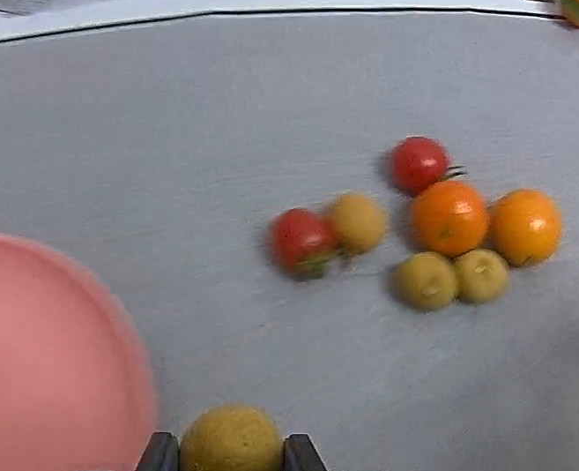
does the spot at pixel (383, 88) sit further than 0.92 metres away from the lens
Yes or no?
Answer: no
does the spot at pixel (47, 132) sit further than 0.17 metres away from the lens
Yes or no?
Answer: yes
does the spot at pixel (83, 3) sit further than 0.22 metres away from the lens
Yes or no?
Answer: yes
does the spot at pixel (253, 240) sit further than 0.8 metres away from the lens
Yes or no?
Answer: no
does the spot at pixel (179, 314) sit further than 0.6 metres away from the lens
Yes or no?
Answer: no
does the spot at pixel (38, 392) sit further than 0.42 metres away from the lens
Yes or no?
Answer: no
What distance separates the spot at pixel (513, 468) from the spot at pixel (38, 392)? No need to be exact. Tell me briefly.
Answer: 0.22 metres or so.
